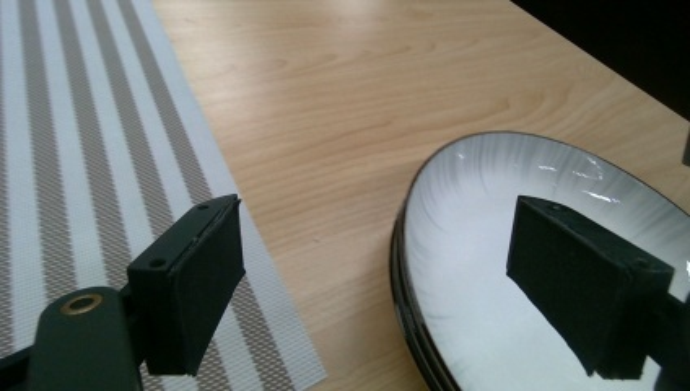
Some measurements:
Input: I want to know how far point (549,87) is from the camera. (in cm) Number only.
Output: 36.0
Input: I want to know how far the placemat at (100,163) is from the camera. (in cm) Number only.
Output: 19.7
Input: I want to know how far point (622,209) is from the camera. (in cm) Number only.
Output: 20.7
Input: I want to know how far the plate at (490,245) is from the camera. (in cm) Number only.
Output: 18.9
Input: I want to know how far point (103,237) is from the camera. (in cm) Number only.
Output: 17.1
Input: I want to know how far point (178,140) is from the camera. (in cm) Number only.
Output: 21.8
